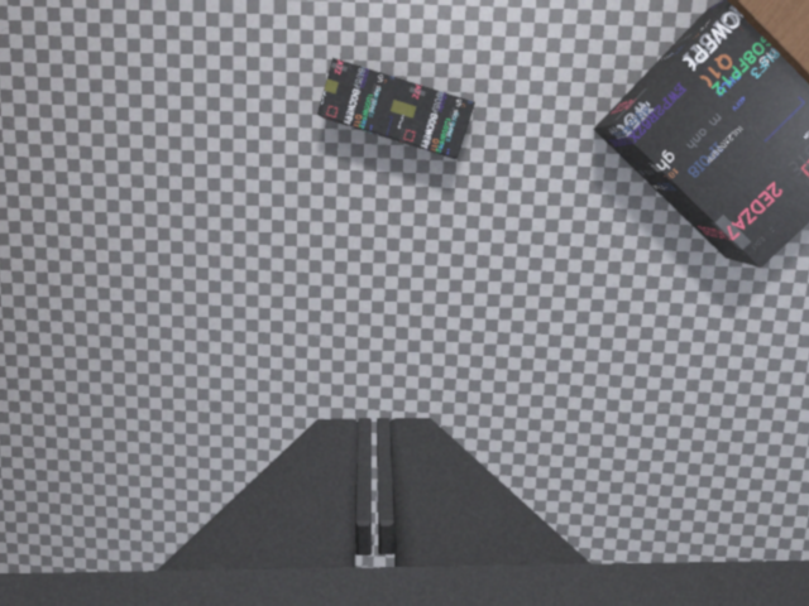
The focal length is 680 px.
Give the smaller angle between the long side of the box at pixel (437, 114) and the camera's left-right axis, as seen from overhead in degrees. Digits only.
17
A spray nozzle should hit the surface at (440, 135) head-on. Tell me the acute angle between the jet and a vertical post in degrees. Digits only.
0
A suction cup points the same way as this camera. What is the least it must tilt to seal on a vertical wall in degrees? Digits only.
79
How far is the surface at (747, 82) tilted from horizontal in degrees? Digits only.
0
